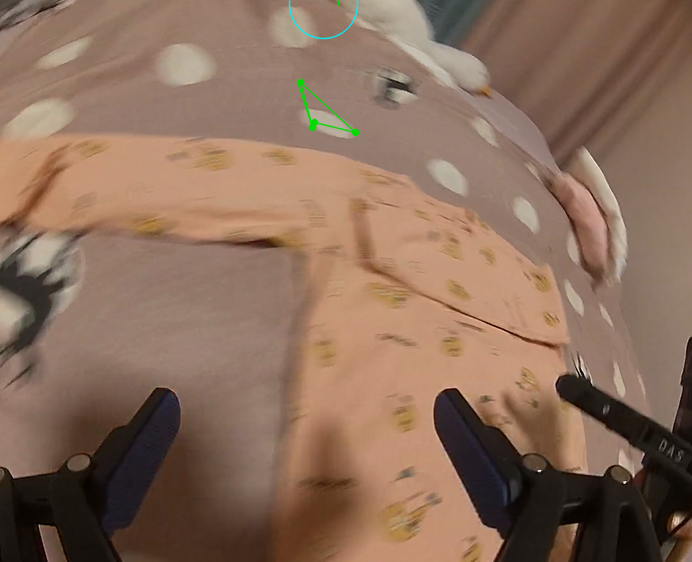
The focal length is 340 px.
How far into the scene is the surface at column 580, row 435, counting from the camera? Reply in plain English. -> I'd say 282 millimetres.
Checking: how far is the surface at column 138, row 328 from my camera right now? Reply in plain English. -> Close to 152 millimetres.
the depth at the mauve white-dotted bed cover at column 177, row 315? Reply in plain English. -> Maybe 169 millimetres.
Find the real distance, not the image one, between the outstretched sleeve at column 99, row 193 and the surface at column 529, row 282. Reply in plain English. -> Somewhere around 460 millimetres.
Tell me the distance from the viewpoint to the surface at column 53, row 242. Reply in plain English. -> Depth: 148 millimetres.
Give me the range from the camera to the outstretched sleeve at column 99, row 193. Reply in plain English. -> The outstretched sleeve at column 99, row 193 sits about 185 millimetres away.
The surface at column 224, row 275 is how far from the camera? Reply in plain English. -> The camera is 200 millimetres from the surface at column 224, row 275.
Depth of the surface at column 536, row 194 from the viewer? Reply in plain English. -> It's about 582 millimetres away.
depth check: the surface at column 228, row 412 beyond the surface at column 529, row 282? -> no
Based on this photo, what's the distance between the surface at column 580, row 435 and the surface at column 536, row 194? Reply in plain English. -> About 464 millimetres.
